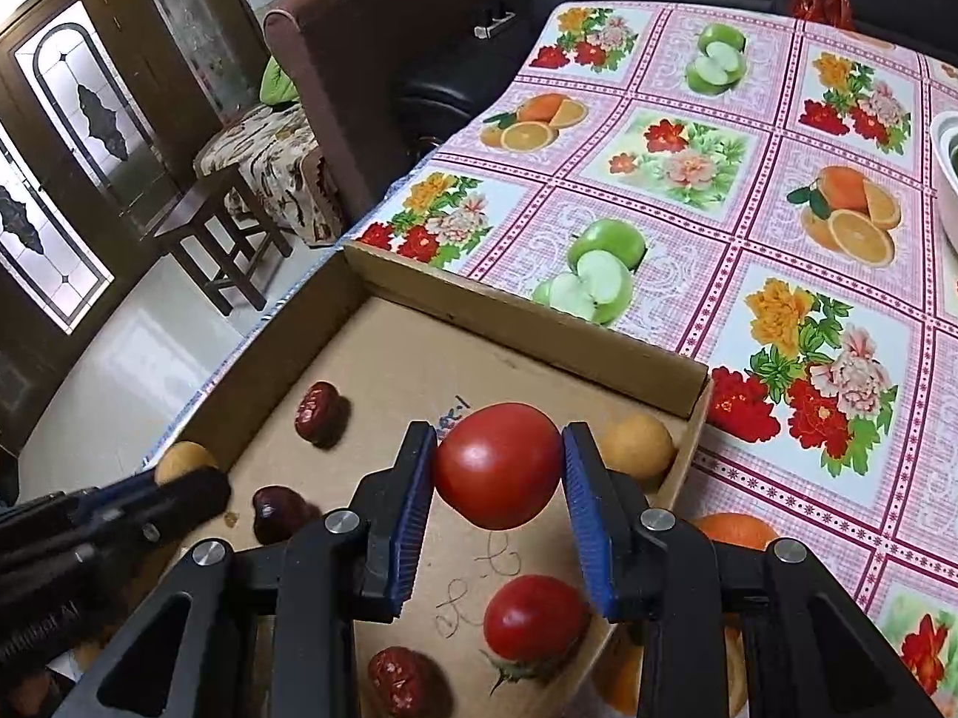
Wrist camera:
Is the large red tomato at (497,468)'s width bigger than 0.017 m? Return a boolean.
True

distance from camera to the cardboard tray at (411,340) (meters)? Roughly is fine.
Roughly 0.24 m.

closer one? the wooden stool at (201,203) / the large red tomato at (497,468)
The large red tomato.

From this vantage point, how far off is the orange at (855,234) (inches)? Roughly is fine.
Roughly 8 in.

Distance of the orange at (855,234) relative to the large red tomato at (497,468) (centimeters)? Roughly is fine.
Roughly 25 cm.

